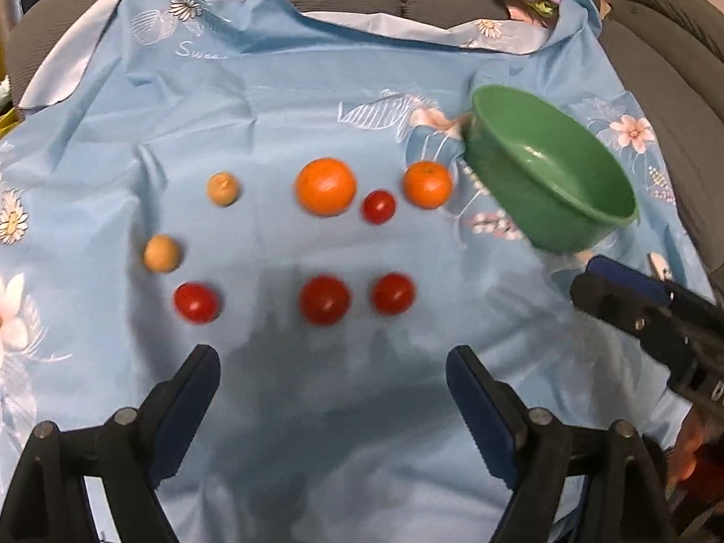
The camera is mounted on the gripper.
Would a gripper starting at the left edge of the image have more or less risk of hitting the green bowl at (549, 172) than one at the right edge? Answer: less
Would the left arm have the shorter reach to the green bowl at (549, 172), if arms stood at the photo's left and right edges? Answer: no
